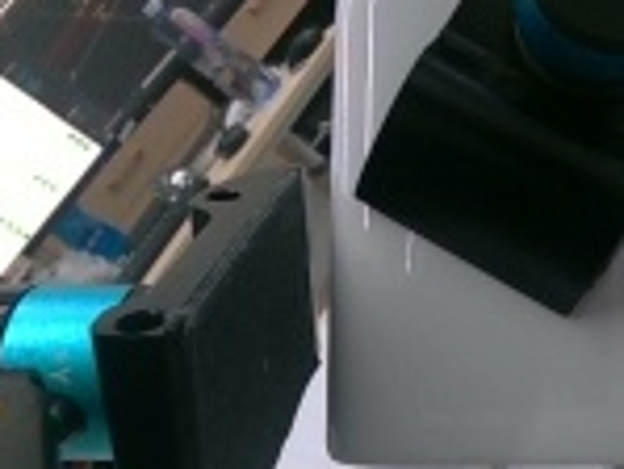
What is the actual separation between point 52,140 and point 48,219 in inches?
5.62

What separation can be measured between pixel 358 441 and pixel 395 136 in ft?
0.109

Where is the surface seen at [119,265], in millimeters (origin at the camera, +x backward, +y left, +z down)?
(-1792, 343, 57)

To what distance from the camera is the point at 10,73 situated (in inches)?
69.32

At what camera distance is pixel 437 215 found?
10.1 centimetres

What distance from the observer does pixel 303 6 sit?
2591 mm

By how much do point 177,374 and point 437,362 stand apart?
3.6 cm

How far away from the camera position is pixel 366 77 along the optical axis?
0.352ft

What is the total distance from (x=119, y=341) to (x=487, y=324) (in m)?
0.043

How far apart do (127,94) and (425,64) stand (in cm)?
175.7

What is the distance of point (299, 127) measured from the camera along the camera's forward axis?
204.7 centimetres

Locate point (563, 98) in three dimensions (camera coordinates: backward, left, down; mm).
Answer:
(-94, -27, -15)

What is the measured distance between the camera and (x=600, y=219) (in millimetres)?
94

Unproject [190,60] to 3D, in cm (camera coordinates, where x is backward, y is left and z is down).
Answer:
(-167.6, 20.4, -30.8)

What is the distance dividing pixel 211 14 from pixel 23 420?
1837 millimetres

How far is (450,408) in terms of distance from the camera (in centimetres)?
10.2

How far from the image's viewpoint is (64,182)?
1.748 meters

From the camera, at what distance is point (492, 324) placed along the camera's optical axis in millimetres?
102
